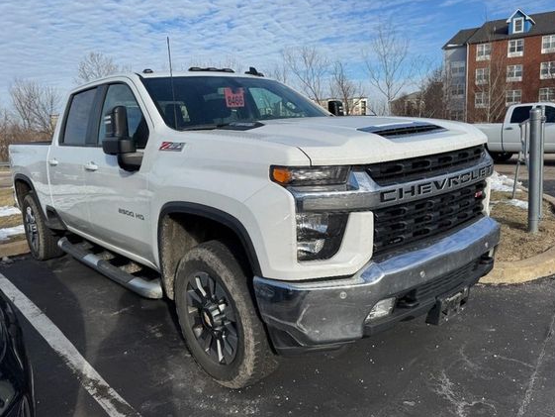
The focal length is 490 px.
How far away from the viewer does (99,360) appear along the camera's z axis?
3.51 meters

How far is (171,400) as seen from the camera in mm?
2952

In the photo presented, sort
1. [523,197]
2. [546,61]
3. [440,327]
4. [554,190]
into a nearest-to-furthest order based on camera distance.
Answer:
1. [440,327]
2. [523,197]
3. [554,190]
4. [546,61]

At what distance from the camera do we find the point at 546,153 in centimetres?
1469

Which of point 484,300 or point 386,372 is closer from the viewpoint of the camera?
point 386,372

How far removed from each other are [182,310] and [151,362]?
19.4 inches

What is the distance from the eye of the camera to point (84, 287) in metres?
5.03

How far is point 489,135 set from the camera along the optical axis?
1511 cm

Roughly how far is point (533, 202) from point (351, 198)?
13.2ft

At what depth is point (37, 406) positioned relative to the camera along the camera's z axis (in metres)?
2.95

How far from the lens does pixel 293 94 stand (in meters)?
4.42

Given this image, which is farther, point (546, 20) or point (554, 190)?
point (546, 20)

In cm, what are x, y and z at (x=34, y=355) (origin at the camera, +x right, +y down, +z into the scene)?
(-176, 106, 361)

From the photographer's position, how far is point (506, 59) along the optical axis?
53.1 meters

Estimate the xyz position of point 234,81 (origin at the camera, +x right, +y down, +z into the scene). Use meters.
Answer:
(-0.35, -1.05, 4.07)

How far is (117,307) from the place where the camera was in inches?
176

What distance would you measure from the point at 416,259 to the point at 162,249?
5.57 feet

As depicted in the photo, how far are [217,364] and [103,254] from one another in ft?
7.53

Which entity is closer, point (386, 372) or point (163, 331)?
point (386, 372)

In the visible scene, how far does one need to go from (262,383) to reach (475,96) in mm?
47238

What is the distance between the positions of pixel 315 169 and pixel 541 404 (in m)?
1.86

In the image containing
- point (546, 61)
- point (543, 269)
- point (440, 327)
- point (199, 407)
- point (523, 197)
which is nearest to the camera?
point (199, 407)

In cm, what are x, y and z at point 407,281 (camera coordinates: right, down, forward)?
(66, 37, 250)
